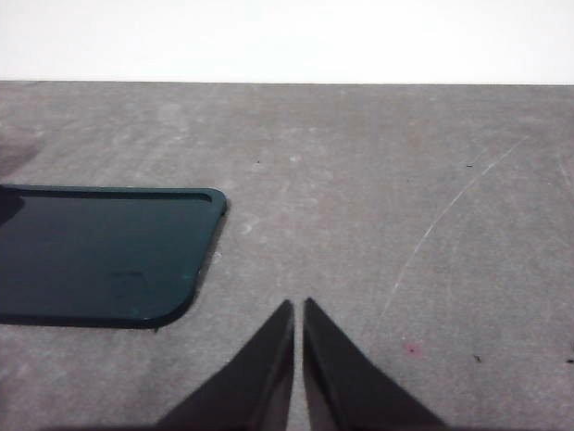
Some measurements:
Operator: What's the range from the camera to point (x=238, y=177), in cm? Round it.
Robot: Its depth is about 43 centimetres.
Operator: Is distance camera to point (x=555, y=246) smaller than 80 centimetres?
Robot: yes
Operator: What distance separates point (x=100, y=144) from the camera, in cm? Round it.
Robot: I'd estimate 50 centimetres.
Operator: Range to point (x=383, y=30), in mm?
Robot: Its depth is about 629 millimetres.
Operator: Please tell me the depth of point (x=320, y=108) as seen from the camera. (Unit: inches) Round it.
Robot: That's 23 inches.
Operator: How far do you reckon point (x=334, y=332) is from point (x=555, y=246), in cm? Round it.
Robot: It's about 30 centimetres.
